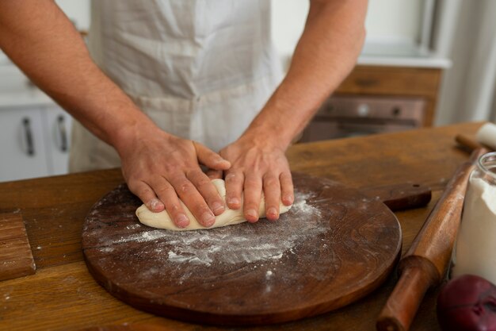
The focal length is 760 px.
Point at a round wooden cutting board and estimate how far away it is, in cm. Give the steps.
Pixel: (246, 257)
Edge pixels: (87, 264), (398, 250)
Size in pixels = sqrt((398 - 87)**2 + (264 - 250)**2) = 311 px
Physical size ~ 44.5 cm
Depth = focal length * physical size / size in pixels = 760 * 44.5 / 311 = 108.7 cm
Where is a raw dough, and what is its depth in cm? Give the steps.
Pixel: (193, 222)
Edge pixels: (139, 221), (290, 206)
Size in pixels = sqrt((290 - 139)**2 + (221 - 206)**2) = 152 px
Physical size ~ 23.5 cm
Depth = focal length * physical size / size in pixels = 760 * 23.5 / 152 = 117.5 cm
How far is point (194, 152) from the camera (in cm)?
131.9
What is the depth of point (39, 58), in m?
1.324
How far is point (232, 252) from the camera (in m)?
1.099
